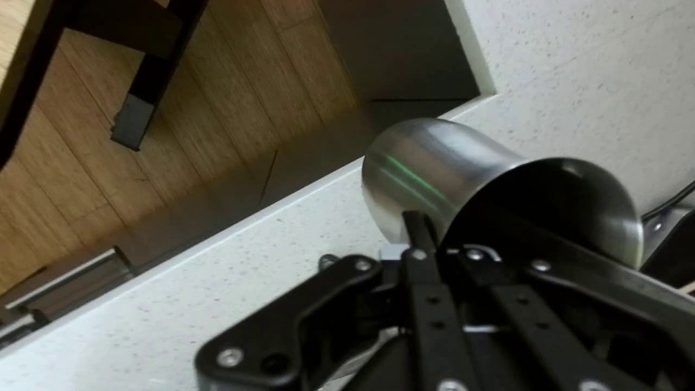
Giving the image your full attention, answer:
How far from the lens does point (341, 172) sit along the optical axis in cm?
35.7

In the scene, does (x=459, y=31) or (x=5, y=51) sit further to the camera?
(x=5, y=51)

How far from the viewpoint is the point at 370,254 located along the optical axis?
369mm

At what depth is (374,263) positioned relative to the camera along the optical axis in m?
0.122

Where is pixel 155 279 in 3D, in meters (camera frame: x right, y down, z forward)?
(-0.170, 0.072, 0.346)

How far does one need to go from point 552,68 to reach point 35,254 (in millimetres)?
1460

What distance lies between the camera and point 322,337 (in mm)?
104

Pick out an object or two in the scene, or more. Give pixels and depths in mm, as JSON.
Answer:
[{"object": "cup", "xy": [429, 163], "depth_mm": 178}]

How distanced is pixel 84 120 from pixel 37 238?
39.8 centimetres

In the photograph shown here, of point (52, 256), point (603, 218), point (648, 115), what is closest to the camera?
point (603, 218)

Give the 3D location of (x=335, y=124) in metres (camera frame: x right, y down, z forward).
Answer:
(-0.039, -0.191, 1.045)

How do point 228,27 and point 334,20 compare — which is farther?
point 228,27

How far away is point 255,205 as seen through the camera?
0.516 meters

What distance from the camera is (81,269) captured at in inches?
22.47

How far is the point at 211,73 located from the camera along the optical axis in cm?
114.7

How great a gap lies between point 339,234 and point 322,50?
3.128ft

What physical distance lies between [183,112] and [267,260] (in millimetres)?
959

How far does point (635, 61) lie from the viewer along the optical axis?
1.189 feet
